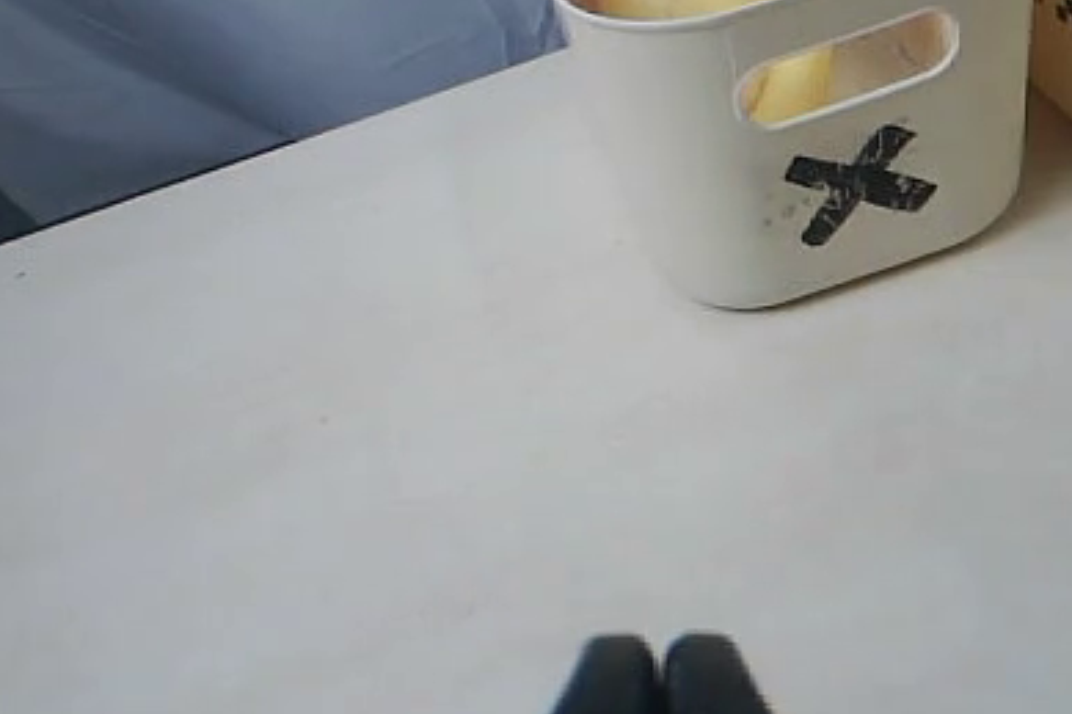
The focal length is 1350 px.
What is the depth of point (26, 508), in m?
0.556
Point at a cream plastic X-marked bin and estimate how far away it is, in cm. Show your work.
Position in the image: (753, 216)
Edges: (569, 38), (1026, 38)
Size in the image = 1026 - 569 = 457 px
True size ≈ 16.2 cm
Distance = focal length × true size / size in the image = 1350 × 16.2 / 457 = 47.9 cm
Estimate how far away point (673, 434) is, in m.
0.509
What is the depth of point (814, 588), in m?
0.448
